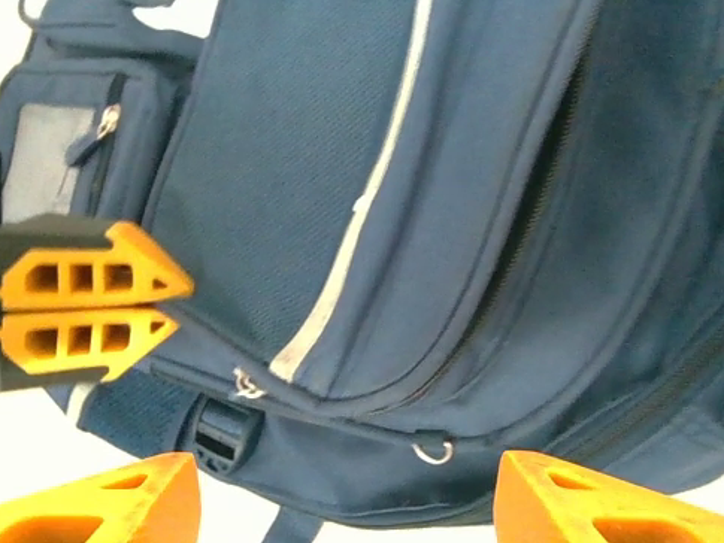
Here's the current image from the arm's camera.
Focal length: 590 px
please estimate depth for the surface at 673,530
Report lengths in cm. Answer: Approximately 7.1 centimetres.
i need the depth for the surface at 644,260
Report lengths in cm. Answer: Approximately 15.6 centimetres.
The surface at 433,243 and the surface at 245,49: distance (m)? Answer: Approximately 0.112 metres.
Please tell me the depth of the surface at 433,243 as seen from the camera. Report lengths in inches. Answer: Approximately 6.5 inches.
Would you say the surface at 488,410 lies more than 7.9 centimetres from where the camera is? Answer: Yes.
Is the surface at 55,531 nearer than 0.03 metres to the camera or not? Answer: No.
